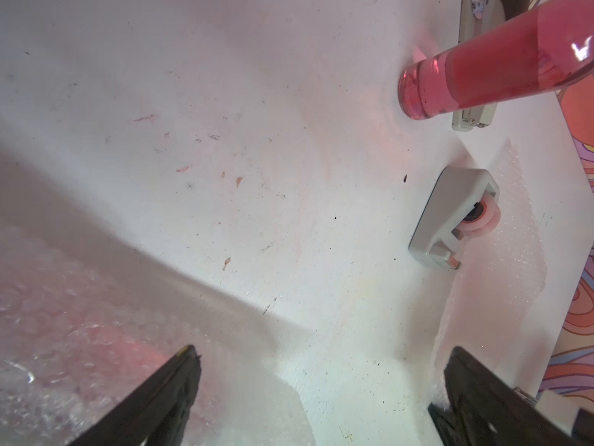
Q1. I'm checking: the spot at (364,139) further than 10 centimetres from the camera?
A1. yes

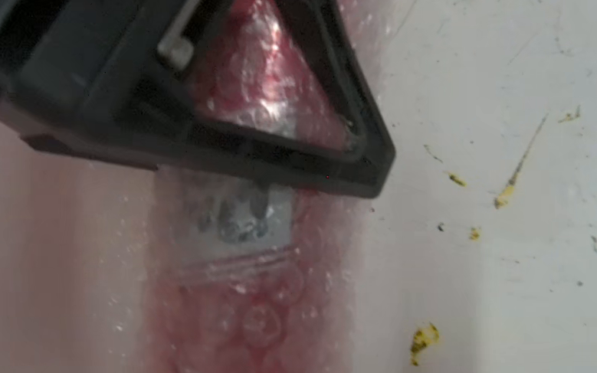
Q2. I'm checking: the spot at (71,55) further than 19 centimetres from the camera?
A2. no

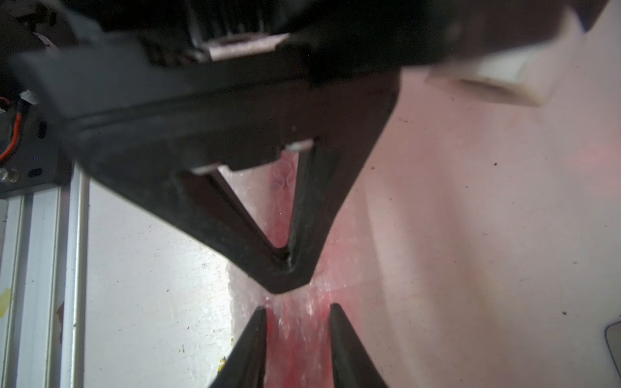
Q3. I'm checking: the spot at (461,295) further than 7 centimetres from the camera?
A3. yes

